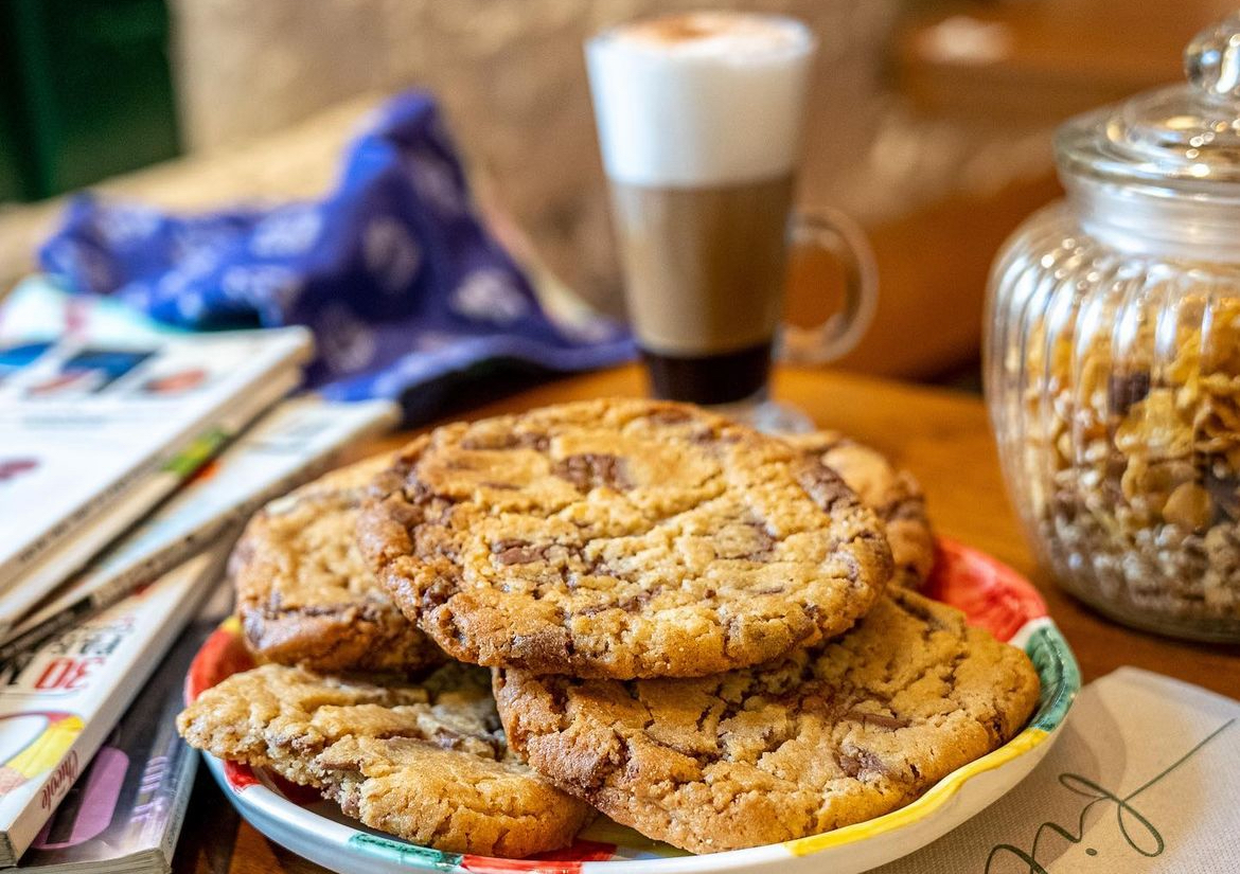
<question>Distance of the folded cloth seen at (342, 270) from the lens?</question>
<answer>78.9 centimeters</answer>
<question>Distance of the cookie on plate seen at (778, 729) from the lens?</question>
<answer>40.4 centimeters</answer>
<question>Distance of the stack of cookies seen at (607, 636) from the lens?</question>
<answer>39.9 centimeters</answer>
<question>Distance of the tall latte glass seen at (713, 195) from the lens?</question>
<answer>62.4 centimeters</answer>
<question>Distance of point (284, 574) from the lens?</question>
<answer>46.6 centimeters</answer>
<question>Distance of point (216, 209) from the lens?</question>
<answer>84.7 centimeters</answer>
